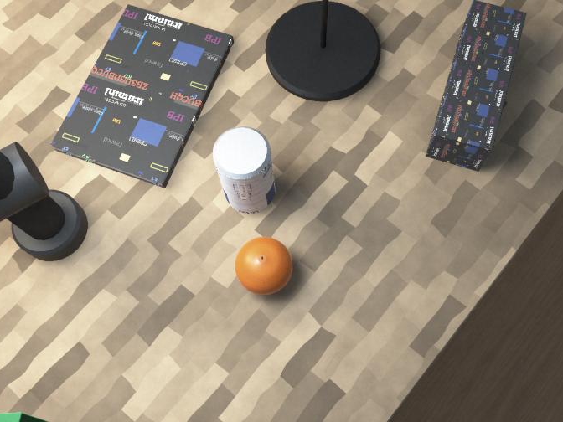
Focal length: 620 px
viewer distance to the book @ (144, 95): 85 cm
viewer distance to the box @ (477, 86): 78 cm
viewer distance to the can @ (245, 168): 69 cm
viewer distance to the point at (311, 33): 88 cm
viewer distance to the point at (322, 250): 78 cm
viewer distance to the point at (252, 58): 89 cm
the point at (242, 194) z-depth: 74 cm
